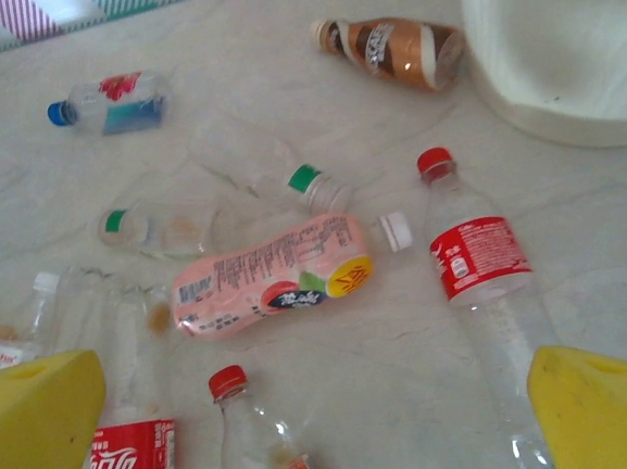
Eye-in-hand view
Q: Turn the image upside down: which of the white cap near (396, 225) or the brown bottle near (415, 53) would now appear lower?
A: the brown bottle
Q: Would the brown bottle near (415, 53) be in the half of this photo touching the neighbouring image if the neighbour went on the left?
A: no
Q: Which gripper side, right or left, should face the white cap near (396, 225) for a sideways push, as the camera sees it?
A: right
